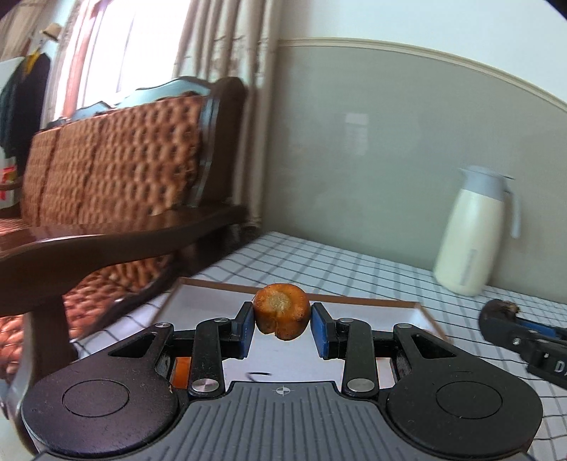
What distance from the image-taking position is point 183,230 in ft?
1.50

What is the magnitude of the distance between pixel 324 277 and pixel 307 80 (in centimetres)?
50.9

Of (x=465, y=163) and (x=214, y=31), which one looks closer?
(x=465, y=163)

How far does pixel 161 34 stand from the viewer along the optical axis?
81.0 cm

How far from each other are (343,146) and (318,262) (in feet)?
0.99

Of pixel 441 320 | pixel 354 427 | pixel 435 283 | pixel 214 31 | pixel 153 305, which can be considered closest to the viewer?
pixel 354 427

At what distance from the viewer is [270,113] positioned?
0.66 m

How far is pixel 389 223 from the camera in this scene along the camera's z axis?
0.62 m

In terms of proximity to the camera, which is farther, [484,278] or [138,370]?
[484,278]

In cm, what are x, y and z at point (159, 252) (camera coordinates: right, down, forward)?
(-20.7, 1.2, 40.8)

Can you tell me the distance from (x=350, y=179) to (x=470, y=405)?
637mm

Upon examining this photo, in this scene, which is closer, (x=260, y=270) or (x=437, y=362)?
(x=437, y=362)

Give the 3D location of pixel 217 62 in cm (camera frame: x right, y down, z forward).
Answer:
(-18.3, -50.3, 59.1)

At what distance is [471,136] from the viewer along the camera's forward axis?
1.594 ft

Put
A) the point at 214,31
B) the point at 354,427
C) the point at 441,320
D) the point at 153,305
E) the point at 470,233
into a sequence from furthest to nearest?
1. the point at 214,31
2. the point at 470,233
3. the point at 441,320
4. the point at 153,305
5. the point at 354,427

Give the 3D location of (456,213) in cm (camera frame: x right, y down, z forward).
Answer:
(36.0, -6.5, 46.4)

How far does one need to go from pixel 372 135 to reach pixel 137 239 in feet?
1.84

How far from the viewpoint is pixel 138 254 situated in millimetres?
362

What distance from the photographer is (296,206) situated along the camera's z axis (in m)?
0.71

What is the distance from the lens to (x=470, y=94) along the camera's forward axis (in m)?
0.45

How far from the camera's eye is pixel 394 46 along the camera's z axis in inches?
19.40

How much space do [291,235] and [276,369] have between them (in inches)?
19.77

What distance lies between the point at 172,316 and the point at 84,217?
27.21 inches
